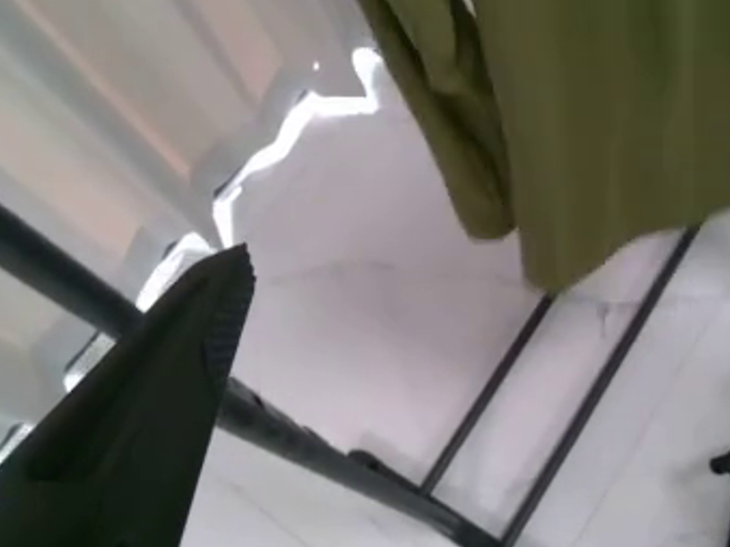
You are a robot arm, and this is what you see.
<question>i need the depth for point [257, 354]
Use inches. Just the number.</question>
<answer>48.9</answer>
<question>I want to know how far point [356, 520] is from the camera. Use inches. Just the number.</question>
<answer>41.2</answer>
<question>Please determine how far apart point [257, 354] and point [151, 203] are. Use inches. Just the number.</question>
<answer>12.2</answer>
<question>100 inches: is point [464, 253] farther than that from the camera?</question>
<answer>No</answer>
